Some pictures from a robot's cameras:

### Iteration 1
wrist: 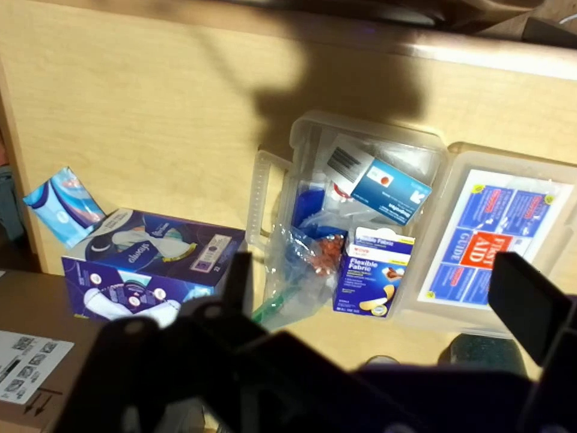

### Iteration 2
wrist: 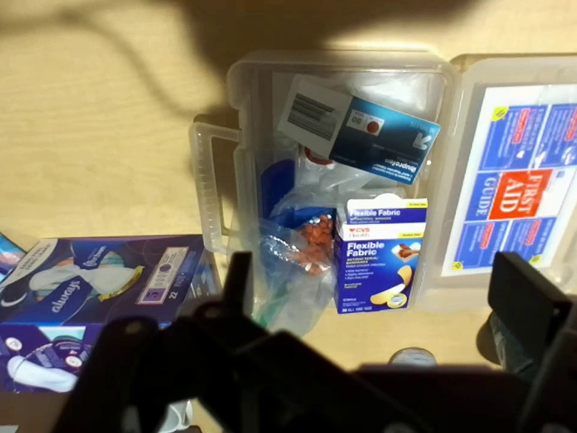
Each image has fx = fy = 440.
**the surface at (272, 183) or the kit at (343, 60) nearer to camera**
The kit at (343, 60).

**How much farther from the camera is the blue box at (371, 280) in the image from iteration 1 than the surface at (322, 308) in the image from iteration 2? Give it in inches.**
4.6 inches.

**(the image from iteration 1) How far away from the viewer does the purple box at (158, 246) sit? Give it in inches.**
22.5 inches.

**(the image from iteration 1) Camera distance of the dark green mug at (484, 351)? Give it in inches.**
24.1 inches.

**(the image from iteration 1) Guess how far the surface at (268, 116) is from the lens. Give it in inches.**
21.3 inches.

